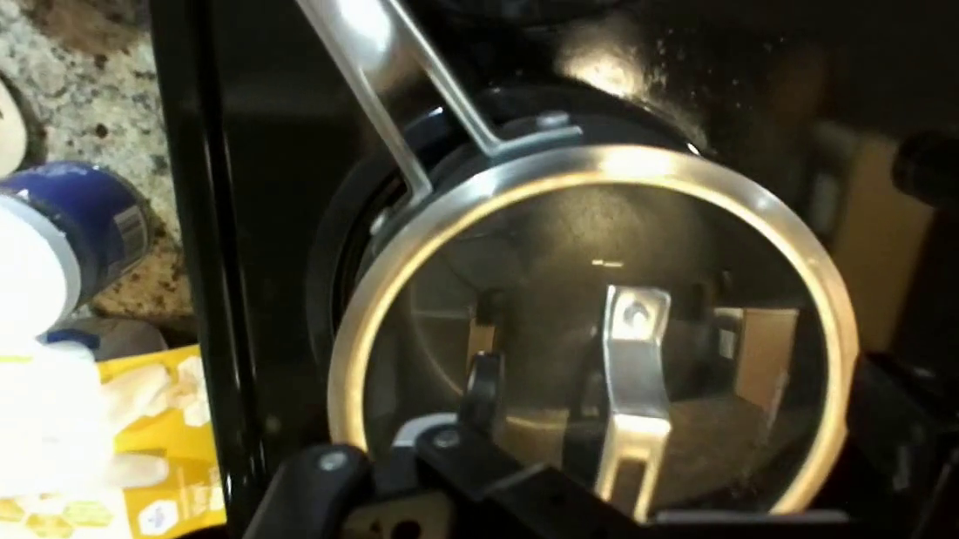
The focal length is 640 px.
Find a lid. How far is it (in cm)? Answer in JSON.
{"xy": [40, 272], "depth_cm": 27.5}
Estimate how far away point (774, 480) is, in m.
0.244
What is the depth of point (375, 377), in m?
0.217
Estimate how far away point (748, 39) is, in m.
0.293
